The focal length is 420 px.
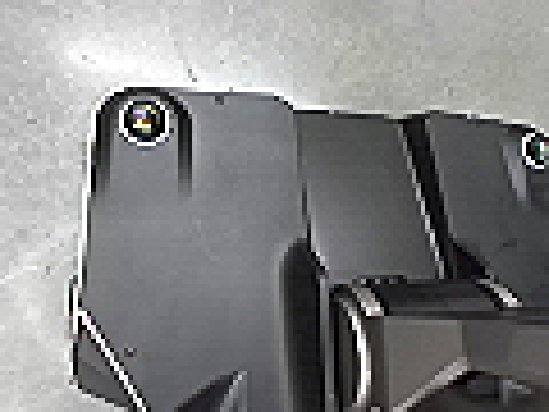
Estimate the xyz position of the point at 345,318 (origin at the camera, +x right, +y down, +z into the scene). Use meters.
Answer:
(0.064, 0.101, 0.371)

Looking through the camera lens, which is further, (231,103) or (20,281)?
(20,281)

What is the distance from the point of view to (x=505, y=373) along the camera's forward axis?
244mm

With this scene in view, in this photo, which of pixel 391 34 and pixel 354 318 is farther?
pixel 391 34

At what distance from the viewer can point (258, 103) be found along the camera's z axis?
50.5cm

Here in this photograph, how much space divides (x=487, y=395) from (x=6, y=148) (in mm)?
760

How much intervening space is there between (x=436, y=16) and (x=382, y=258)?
0.75m

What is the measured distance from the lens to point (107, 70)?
77.6 centimetres

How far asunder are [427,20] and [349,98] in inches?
11.74

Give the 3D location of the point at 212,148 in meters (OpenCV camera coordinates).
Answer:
(-0.068, -0.064, 0.470)

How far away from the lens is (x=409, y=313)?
1.128 ft

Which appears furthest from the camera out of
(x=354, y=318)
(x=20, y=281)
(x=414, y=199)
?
(x=20, y=281)

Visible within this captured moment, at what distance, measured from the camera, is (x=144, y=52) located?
80.2 cm

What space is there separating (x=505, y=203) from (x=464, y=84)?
0.53 meters

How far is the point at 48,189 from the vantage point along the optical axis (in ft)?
2.34

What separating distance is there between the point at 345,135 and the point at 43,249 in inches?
20.22

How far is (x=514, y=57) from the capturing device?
1026 mm

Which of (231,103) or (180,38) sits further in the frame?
(180,38)

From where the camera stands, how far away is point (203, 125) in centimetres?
47.8

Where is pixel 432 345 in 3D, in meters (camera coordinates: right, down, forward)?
(0.119, 0.105, 0.305)

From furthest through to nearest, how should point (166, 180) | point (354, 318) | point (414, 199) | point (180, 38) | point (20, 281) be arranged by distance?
point (180, 38) > point (20, 281) > point (414, 199) > point (166, 180) > point (354, 318)

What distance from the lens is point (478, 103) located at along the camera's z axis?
0.98 m

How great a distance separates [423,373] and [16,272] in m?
0.64
